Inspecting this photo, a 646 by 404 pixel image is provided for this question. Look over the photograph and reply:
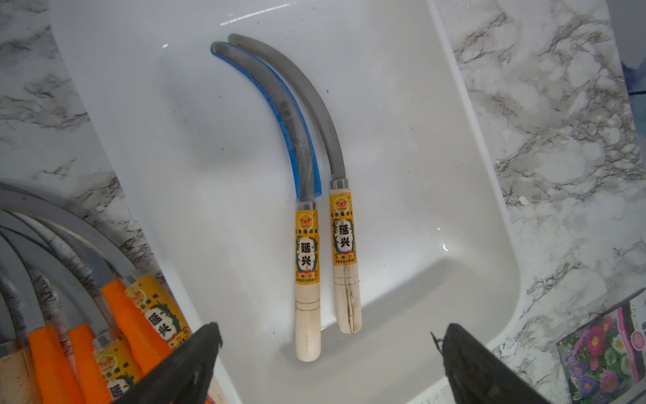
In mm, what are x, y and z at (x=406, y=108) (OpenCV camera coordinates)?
(81, -92, 229)

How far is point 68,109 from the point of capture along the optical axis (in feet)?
0.622

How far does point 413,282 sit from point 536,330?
19.4 cm

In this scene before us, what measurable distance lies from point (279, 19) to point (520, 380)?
276 mm

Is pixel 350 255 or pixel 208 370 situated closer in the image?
pixel 208 370

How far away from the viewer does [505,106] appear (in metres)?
0.275

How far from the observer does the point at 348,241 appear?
20.8 centimetres

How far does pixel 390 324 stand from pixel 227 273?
17.0cm

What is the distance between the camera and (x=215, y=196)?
0.681 ft

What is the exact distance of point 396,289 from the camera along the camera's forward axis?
0.797ft

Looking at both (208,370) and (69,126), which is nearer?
(208,370)

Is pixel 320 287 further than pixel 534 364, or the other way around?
pixel 534 364

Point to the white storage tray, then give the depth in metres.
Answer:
(209, 140), 0.205 metres

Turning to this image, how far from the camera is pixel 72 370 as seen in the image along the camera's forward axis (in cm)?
18.7

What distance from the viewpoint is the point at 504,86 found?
0.275m

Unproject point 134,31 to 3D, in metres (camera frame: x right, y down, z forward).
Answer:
(-0.150, -0.127, 0.176)

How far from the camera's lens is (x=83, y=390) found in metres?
0.186

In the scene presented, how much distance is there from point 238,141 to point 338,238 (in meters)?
0.125
